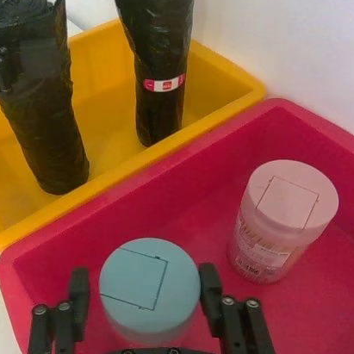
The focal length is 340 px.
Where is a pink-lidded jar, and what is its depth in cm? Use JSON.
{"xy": [280, 219], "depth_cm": 18.1}
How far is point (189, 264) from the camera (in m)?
0.167
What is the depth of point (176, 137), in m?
0.238
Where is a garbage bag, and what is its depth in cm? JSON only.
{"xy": [39, 108], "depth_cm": 21.5}
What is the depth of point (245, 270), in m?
0.235
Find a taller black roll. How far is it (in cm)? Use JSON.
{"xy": [159, 65], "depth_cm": 24.9}
